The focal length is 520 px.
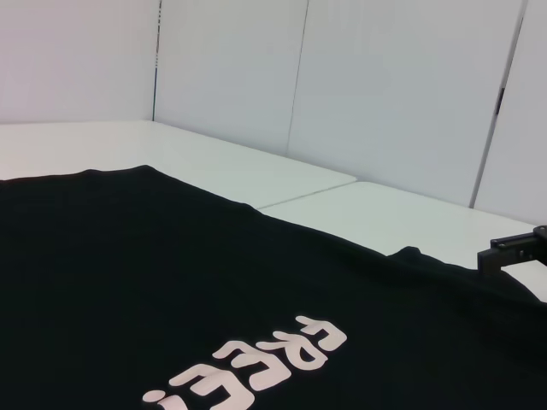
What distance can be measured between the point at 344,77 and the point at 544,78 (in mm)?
325

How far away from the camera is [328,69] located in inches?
38.14

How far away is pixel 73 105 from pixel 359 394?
3.034ft

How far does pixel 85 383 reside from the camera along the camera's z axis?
0.32m

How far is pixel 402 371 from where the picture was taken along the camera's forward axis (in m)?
0.37

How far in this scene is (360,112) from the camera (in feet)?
3.12

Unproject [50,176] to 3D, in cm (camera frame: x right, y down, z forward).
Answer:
(-28.9, -4.3, 70.1)

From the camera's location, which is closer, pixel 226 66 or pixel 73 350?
pixel 73 350

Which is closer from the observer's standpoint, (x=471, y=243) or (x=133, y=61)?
(x=471, y=243)

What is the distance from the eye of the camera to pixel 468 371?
38.2 centimetres

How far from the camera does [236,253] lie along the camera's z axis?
1.760 ft

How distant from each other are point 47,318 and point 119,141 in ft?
2.11

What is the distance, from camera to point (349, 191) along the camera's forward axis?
34.07 inches

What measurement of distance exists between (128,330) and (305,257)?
223 millimetres

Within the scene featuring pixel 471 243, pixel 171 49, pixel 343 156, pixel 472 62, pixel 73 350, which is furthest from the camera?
pixel 171 49

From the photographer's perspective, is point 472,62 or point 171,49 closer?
point 472,62

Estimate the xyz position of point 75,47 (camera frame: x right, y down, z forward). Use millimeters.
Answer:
(-379, -319, 1039)

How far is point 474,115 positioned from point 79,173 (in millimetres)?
611

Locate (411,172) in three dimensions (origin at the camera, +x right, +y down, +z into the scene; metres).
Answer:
(0.253, -0.064, 0.917)

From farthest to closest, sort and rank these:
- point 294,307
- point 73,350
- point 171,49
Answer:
point 171,49, point 294,307, point 73,350

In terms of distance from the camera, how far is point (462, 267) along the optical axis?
23.06 inches

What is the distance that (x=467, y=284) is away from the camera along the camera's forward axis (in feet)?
1.65

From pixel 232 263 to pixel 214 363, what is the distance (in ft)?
0.55
